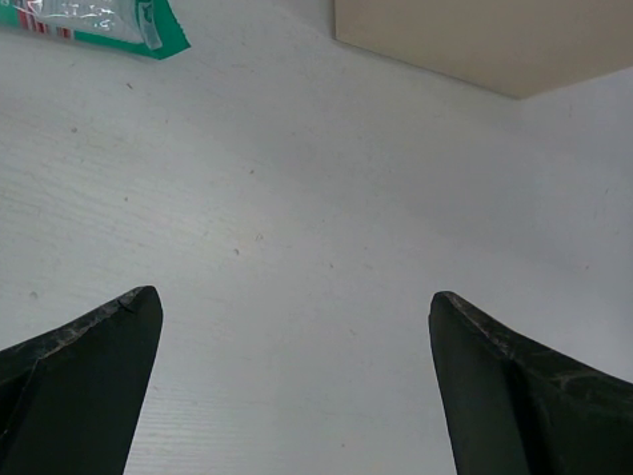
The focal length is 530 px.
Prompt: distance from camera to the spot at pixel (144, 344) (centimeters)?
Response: approximately 13.7 cm

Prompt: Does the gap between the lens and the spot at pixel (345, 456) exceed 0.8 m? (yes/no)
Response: no

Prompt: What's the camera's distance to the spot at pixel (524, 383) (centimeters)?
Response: approximately 8.3 cm

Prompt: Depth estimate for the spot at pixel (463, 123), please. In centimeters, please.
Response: approximately 49.4 cm

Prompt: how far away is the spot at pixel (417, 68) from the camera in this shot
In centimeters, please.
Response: approximately 45.8 cm

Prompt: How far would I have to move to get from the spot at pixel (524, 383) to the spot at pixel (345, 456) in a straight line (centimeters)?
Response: approximately 34.9 cm

